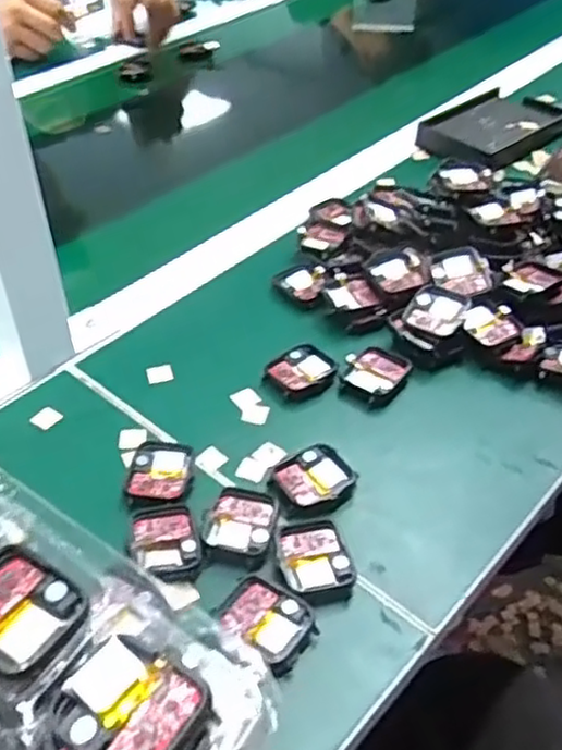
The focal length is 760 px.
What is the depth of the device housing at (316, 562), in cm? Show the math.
Opposite edges: (316, 520), (316, 605)
True span: about 4.5 cm
Span in pixels = 605 - 520 = 85 px
Depth = focal length * true span / span in pixels = 760 * 4.5 / 85 = 40.2 cm
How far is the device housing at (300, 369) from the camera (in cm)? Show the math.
Opposite edges: (276, 390), (329, 357)
True span: about 4.2 cm
Span in pixels = sqrt((329 - 276)^2 + (390 - 357)^2) = 62 px
Depth = focal length * true span / span in pixels = 760 * 4.2 / 62 = 51.5 cm
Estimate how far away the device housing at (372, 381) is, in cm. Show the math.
Opposite edges: (345, 358), (407, 383)
True span: about 4.4 cm
Span in pixels = sqrt((407 - 345)^2 + (383 - 358)^2) = 67 px
Depth = focal length * true span / span in pixels = 760 * 4.4 / 67 = 49.9 cm
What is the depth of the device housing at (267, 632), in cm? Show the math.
Opposite edges: (236, 587), (303, 651)
True span: about 4.6 cm
Span in pixels = sqrt((303 - 236)^2 + (651 - 587)^2) = 93 px
Depth = focal length * true span / span in pixels = 760 * 4.6 / 93 = 37.6 cm
